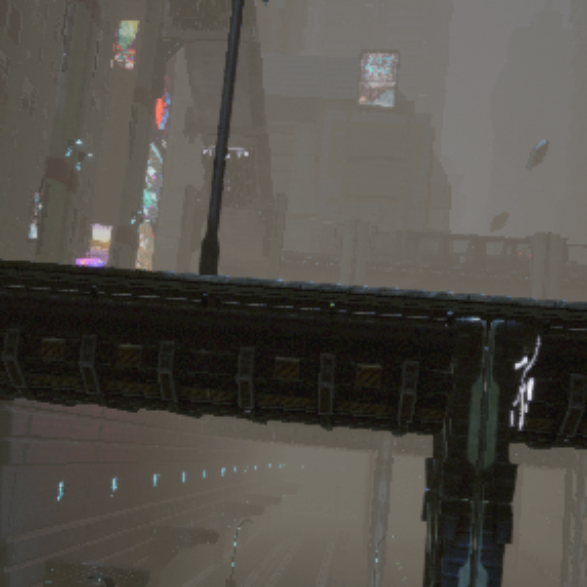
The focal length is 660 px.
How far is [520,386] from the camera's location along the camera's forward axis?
11081mm

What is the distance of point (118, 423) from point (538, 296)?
3969cm

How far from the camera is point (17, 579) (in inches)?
809

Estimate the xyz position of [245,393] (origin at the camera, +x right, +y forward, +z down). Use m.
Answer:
(-0.79, 10.80, 1.70)

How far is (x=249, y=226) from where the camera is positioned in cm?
5826

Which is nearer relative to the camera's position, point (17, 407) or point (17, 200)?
point (17, 407)

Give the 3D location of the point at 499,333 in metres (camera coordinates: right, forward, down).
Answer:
(3.46, 10.91, 0.72)

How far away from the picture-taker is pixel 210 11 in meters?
41.5

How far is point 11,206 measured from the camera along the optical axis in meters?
41.0

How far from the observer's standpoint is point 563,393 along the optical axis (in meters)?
10.2

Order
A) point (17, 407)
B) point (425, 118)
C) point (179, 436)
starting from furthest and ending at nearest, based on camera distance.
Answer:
point (425, 118), point (179, 436), point (17, 407)

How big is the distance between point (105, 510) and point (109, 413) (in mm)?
4494

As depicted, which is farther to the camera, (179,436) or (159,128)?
(159,128)

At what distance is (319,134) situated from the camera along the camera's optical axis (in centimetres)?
7834

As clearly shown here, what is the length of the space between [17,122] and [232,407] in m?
34.5

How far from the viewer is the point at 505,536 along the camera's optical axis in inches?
395

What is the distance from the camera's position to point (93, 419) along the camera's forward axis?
87.7 feet

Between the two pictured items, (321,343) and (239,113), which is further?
(239,113)

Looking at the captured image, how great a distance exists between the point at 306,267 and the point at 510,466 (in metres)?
51.1

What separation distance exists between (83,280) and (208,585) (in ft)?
121

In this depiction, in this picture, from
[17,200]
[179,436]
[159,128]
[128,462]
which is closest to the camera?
[128,462]

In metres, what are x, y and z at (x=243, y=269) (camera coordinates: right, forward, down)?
(-4.71, 63.40, -1.84)

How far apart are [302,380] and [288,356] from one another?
0.78 meters
